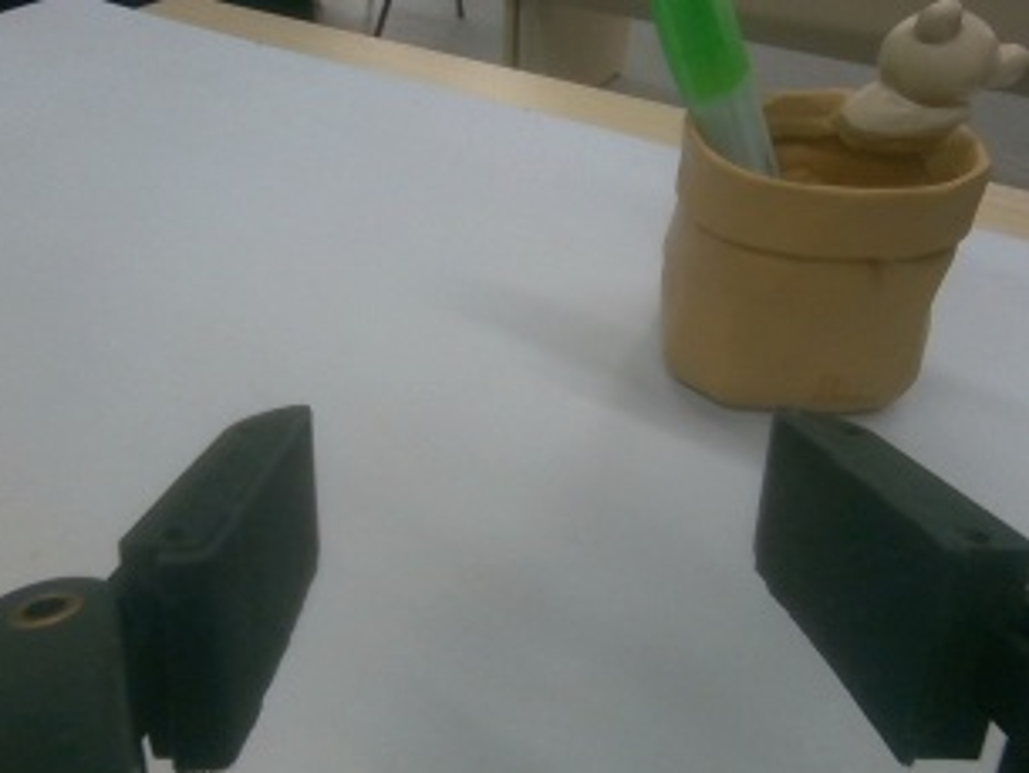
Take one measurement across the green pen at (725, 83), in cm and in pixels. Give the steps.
Actual span ≈ 1.8 cm
Edge pixels: (683, 97), (751, 75)
Span in pixels = √((751 − 683)² + (97 − 75)²) = 71 px
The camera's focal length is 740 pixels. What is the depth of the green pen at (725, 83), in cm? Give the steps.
Depth = focal length × actual span ÷ span in pixels = 740 × 1.8 ÷ 71 = 18.8 cm
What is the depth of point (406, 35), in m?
2.275
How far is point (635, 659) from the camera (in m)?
0.175
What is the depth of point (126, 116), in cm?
38.9
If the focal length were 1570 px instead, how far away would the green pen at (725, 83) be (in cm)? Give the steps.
Depth = focal length × actual span ÷ span in pixels = 1570 × 1.8 ÷ 71 = 39.8 cm
